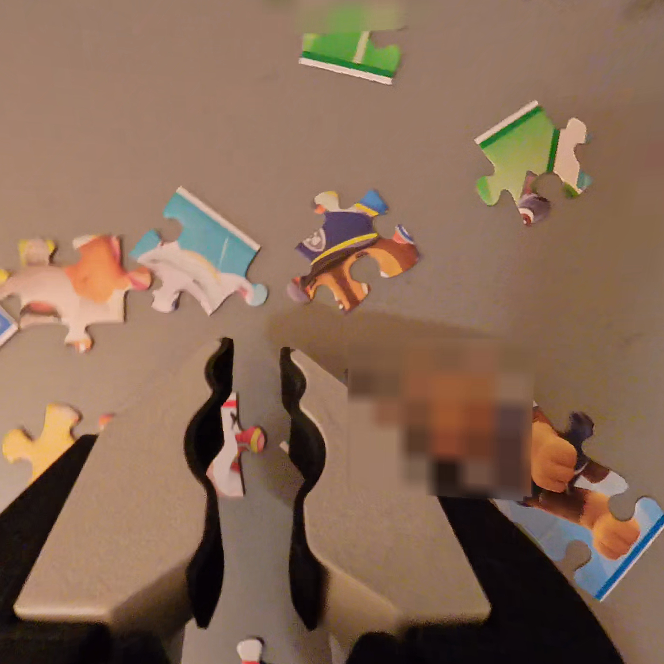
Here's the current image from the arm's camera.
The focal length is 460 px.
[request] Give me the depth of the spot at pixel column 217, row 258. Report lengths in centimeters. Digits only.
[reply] 17.7
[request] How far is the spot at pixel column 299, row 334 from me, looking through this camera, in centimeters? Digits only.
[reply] 17.9
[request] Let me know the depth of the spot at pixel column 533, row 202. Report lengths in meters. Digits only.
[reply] 0.204
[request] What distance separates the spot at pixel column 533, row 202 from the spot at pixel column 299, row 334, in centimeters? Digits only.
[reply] 10.6
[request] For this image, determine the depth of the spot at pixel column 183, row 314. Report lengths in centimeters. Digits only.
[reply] 17.2
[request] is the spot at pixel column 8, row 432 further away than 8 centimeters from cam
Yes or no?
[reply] Yes.
